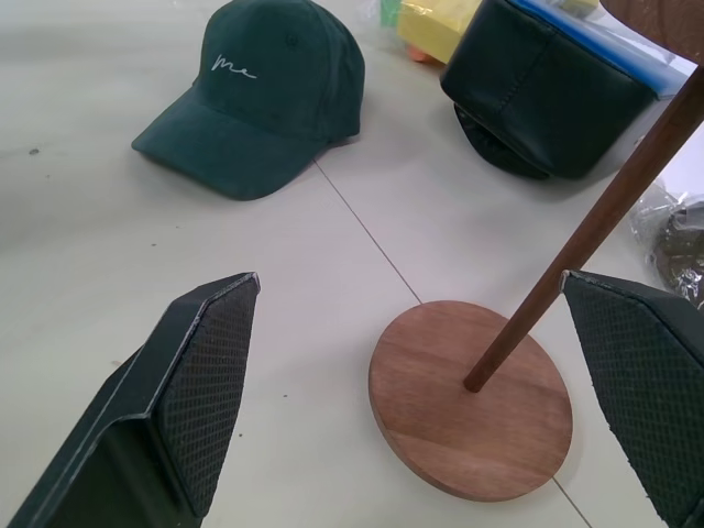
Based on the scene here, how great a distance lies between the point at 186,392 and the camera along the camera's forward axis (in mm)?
65

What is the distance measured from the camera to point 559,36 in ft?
1.267

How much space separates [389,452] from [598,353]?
205 mm

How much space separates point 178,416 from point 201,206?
0.337 meters

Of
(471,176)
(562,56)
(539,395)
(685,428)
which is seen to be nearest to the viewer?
(685,428)

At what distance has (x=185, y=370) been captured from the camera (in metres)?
0.065

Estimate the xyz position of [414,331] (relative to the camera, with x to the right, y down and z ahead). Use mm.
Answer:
(49, 50, 317)

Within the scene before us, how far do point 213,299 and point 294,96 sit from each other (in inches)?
14.68

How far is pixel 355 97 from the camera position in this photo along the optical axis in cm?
47.1

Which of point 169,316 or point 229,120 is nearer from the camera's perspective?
point 169,316

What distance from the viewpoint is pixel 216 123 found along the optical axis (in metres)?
0.397

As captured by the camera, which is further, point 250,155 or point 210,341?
point 250,155

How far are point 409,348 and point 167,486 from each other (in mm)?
255

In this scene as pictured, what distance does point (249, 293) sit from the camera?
0.324ft

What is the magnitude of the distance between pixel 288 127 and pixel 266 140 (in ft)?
0.087

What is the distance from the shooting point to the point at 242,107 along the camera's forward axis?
401 mm

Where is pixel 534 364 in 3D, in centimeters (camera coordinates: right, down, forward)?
(13.6, 7.4, 31.5)

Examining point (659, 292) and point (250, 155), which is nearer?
point (659, 292)

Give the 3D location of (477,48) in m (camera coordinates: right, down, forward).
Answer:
(0.133, -0.218, 0.439)

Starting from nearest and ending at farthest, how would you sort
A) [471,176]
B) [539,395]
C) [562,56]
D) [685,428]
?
[685,428] → [539,395] → [562,56] → [471,176]

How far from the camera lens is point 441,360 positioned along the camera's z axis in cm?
30.5

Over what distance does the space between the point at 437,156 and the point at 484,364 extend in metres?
0.296

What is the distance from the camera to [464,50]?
0.450 metres
